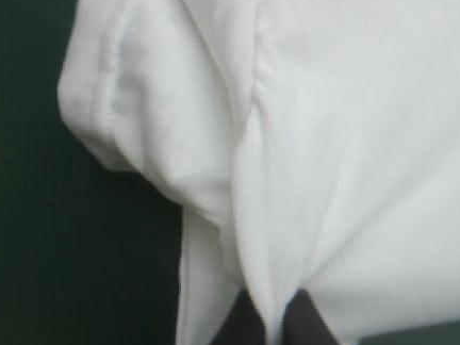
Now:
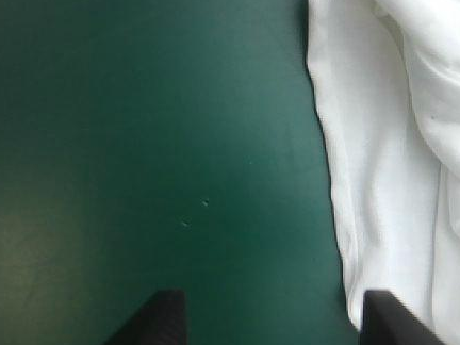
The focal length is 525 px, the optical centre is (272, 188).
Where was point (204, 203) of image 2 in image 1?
out of view
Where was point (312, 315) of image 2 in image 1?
out of view
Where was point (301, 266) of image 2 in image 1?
out of view
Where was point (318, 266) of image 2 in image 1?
out of view
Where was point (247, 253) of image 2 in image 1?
out of view
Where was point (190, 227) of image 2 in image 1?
out of view
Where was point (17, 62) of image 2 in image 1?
out of view
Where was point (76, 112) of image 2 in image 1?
out of view
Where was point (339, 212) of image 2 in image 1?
out of view
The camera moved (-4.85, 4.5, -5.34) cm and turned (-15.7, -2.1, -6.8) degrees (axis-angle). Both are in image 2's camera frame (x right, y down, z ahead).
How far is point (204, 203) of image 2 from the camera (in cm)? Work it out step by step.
Match in image 1: out of view, so can't triangulate
Depth ≈ 24.8 cm
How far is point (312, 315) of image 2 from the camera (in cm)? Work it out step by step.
Match in image 1: out of view, so can't triangulate
Depth ≈ 25.4 cm
